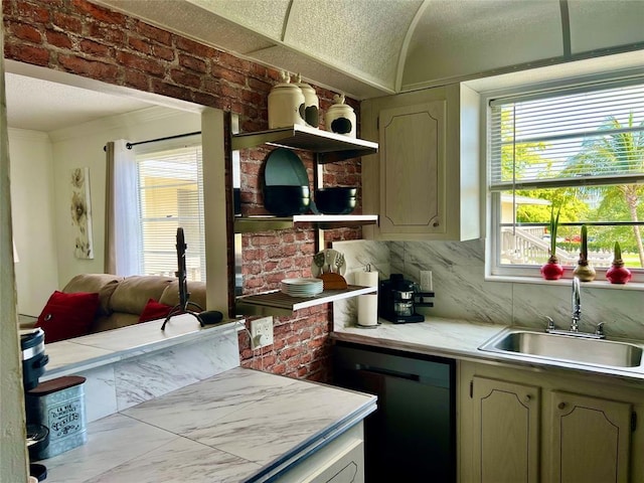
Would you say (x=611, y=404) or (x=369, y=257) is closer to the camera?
(x=611, y=404)

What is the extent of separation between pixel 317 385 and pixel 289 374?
631 millimetres

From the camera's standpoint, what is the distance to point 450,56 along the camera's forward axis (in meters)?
2.45

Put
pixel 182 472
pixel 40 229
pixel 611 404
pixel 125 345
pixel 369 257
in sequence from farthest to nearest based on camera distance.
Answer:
pixel 40 229 > pixel 369 257 > pixel 611 404 > pixel 125 345 > pixel 182 472

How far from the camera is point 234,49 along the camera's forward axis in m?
1.91

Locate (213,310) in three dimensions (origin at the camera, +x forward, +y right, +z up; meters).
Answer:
(1.96, -0.46, -0.29)

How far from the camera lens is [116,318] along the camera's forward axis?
3.00 meters

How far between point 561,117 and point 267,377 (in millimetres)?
2057

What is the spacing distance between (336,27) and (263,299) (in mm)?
1247

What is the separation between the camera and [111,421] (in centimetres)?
143

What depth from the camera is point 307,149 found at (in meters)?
2.31

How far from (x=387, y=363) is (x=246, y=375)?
0.82 meters

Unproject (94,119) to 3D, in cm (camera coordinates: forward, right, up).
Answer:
(393, -194, 104)

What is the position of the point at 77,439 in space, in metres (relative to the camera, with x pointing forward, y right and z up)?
(1.26, -0.67, -0.54)

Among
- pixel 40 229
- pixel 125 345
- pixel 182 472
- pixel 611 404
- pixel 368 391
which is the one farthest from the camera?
pixel 40 229

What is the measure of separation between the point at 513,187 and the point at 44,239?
3.80 metres

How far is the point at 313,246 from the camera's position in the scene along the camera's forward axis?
2412 mm

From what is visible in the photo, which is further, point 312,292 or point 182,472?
point 312,292

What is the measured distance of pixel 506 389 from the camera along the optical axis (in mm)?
2039

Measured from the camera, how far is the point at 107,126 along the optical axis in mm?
3951

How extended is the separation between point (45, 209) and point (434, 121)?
3.42 m

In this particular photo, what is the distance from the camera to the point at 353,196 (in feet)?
7.10

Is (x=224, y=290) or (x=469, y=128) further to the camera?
(x=469, y=128)
